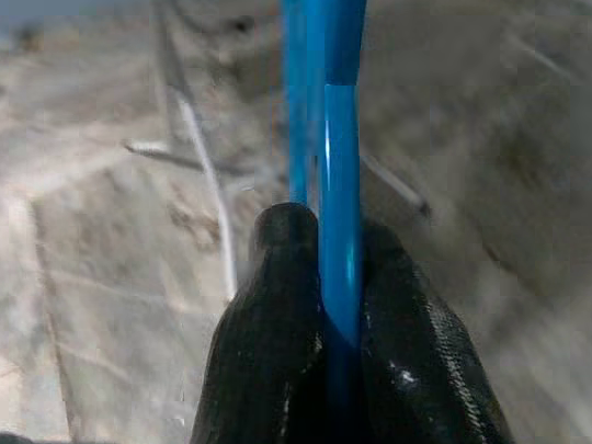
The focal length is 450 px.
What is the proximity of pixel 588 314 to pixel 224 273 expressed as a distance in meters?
0.779

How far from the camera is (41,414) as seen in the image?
2.780ft

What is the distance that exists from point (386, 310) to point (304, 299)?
1.2 centimetres

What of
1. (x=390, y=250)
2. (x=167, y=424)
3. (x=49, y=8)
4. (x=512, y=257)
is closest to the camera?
(x=390, y=250)

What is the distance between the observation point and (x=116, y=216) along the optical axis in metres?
1.115

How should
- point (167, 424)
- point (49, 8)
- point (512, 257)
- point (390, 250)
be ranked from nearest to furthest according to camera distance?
point (390, 250), point (49, 8), point (167, 424), point (512, 257)

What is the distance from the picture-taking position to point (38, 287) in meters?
1.002

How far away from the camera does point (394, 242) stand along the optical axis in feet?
0.247

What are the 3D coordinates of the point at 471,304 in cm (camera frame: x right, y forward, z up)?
(36.7, 94.3, -17.2)

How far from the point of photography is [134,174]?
1.197 m

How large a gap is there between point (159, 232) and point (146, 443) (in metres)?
0.461

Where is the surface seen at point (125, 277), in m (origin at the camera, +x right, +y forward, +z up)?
(-0.383, 1.008, -0.126)

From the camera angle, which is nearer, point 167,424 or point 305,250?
point 305,250

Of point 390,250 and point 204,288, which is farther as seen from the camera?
point 204,288

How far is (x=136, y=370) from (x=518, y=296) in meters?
0.802

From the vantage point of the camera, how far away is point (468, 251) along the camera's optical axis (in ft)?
3.350

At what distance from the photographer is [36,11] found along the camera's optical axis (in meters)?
0.268

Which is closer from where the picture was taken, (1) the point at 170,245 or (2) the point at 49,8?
(2) the point at 49,8

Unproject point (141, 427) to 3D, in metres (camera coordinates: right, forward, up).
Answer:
(-0.282, 0.827, -0.376)

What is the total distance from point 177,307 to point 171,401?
0.191 metres

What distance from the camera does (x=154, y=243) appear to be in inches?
41.66

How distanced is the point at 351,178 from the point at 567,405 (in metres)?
0.993

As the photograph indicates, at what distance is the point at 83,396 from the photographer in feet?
2.829
